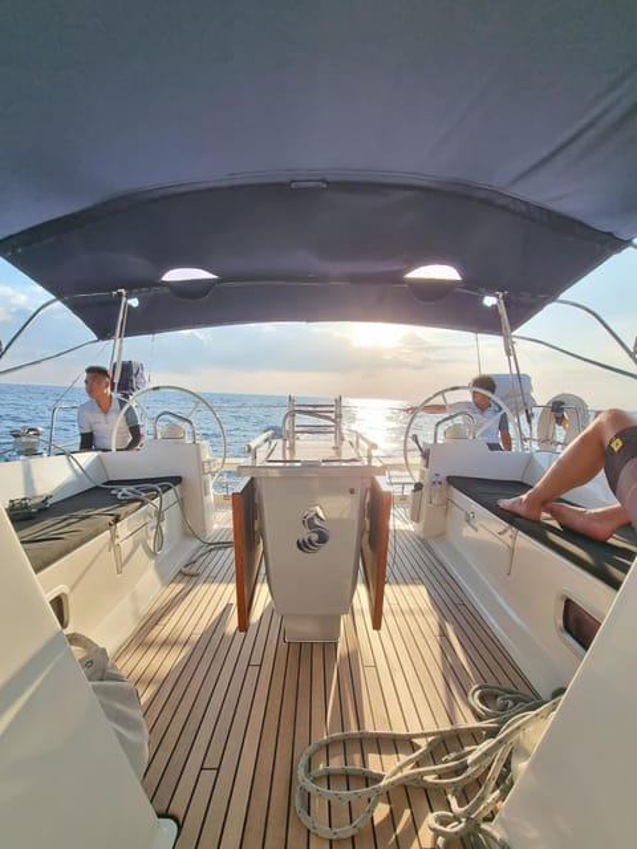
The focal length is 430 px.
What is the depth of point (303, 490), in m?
1.65
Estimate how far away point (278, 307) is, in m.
3.60
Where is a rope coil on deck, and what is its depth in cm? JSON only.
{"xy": [434, 770], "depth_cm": 136.1}
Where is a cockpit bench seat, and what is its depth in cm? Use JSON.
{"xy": [80, 520], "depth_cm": 203.4}
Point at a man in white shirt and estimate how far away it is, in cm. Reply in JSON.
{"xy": [479, 414], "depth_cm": 353.3}
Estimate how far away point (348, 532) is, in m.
1.70
